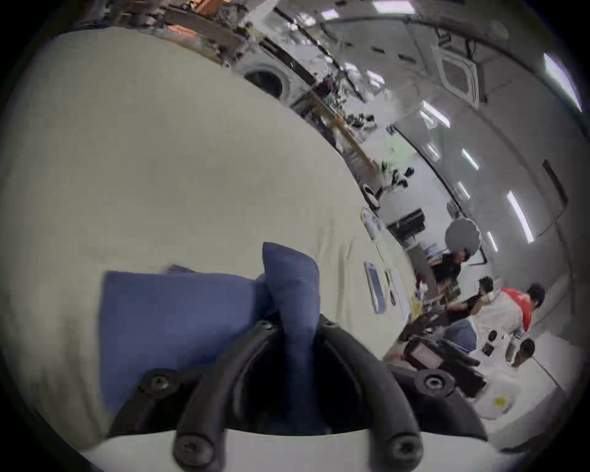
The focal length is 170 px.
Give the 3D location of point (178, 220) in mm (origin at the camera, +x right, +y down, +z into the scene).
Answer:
(-109, -15, 140)

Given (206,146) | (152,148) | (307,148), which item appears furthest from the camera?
(307,148)

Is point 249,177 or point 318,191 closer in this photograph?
point 249,177

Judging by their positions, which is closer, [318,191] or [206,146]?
[206,146]

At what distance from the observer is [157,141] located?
14.6cm

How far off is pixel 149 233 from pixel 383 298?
0.518m

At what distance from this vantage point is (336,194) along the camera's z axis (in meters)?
0.507

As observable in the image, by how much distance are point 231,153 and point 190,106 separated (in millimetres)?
132

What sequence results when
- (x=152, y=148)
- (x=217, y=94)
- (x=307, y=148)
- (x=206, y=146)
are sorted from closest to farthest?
(x=152, y=148)
(x=206, y=146)
(x=217, y=94)
(x=307, y=148)

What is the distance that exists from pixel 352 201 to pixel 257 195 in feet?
1.522

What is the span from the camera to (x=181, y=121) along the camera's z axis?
18.4cm

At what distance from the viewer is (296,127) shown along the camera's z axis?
583 millimetres

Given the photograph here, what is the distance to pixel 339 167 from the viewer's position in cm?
73.0

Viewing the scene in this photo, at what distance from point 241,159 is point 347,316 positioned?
1.035ft

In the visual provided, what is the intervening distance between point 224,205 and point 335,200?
34.9cm

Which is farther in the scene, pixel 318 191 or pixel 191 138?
pixel 318 191

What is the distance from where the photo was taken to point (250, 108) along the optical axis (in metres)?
0.378

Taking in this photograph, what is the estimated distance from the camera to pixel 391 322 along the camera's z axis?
41.6 centimetres

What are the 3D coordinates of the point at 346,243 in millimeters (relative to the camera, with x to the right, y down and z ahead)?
(121, 17, 399)

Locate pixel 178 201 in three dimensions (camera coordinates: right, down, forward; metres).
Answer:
(-0.115, -0.035, 0.147)

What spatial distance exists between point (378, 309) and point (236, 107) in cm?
60.3

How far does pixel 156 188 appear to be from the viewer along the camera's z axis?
131mm

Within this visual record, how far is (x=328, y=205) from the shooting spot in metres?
0.420
